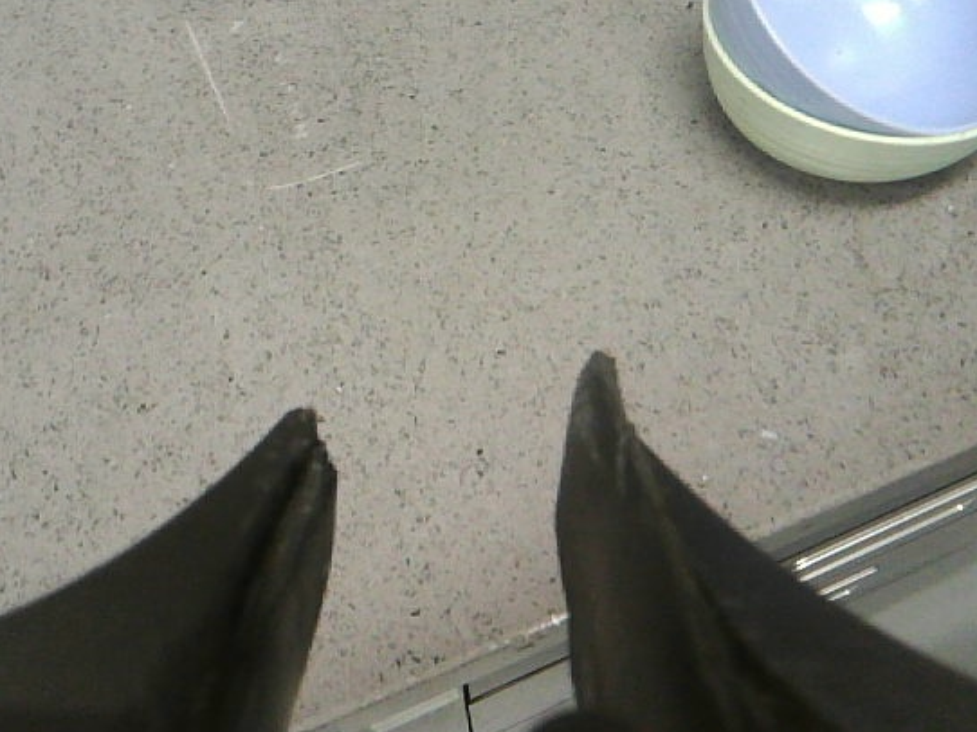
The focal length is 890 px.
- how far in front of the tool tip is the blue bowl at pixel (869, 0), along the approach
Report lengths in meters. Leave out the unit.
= 0.31
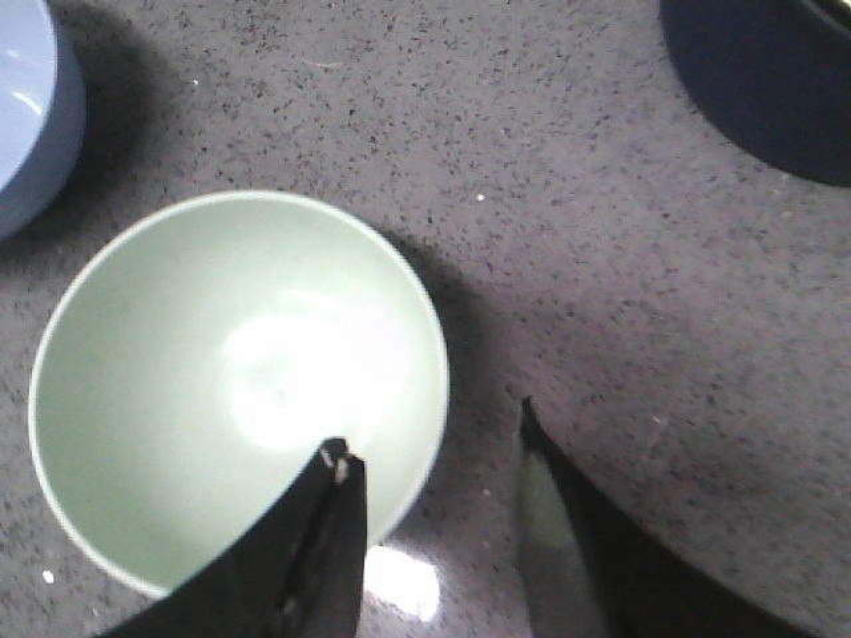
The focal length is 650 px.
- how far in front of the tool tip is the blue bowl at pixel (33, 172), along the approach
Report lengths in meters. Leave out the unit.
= 0.13
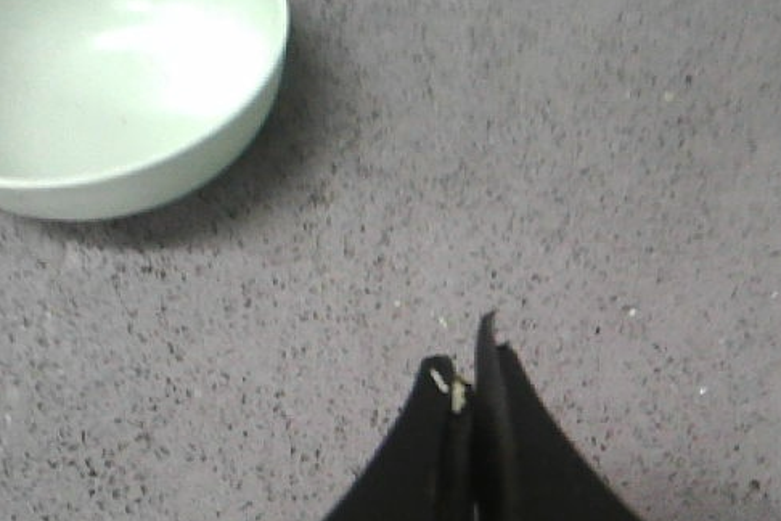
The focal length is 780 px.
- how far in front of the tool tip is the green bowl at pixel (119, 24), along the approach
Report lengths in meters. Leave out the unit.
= 0.24
